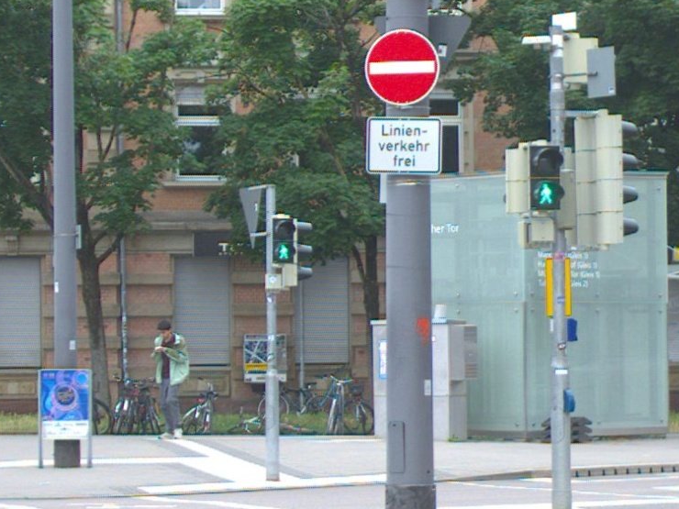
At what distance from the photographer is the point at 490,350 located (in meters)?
47.4

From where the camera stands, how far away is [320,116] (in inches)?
2427

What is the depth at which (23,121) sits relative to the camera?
58.5 meters

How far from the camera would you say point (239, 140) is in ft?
232

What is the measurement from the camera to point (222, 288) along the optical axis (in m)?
67.6

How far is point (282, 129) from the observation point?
200 ft

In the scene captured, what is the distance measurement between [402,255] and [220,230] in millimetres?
7416

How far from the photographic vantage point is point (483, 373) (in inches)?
1873

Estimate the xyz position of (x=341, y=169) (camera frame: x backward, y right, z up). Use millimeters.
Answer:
(-60302, 44, 1622)

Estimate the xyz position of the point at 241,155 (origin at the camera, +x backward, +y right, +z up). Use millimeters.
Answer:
(-61573, -1917, 1927)

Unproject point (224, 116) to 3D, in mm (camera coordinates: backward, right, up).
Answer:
(-67698, -2466, 2943)

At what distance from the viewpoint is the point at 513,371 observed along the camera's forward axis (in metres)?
48.5

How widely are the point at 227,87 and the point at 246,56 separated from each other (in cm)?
413

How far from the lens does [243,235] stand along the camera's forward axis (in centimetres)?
6731
